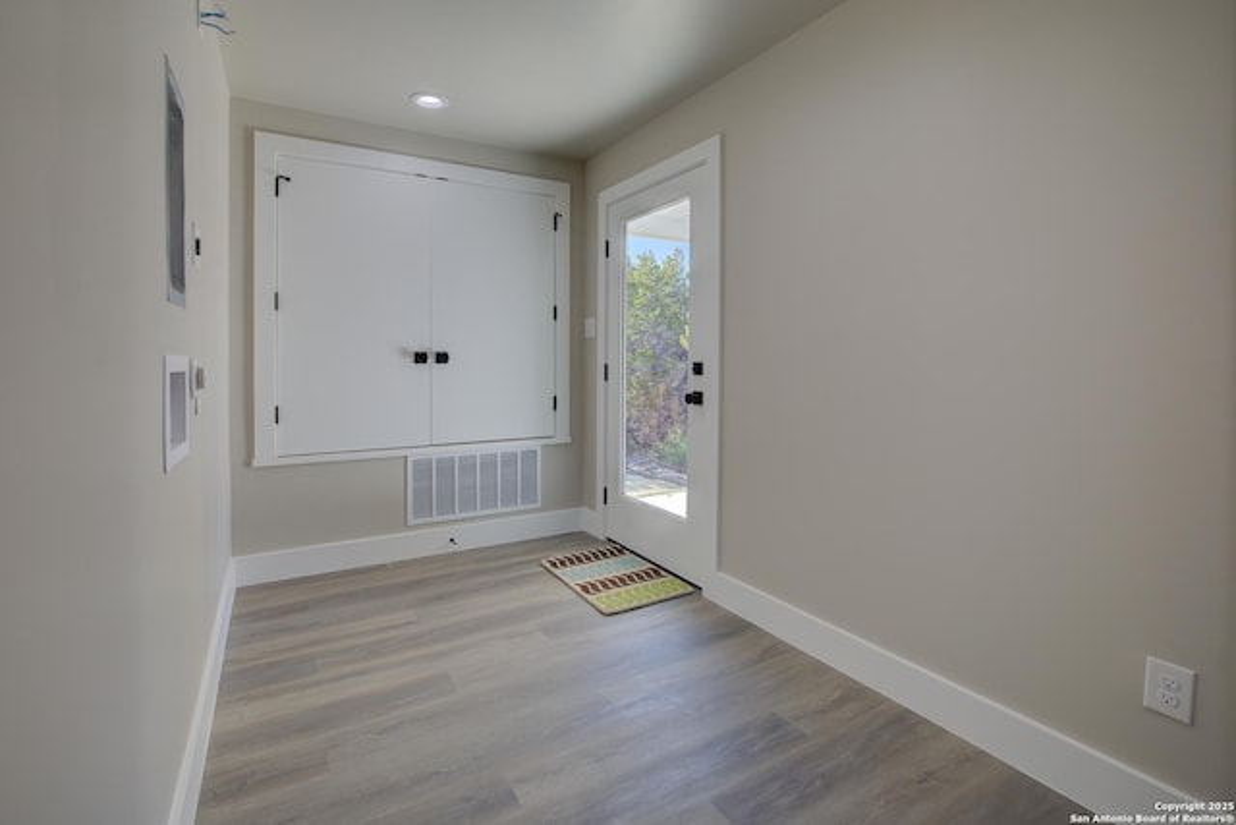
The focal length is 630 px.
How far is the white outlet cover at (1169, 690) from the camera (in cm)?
147.8
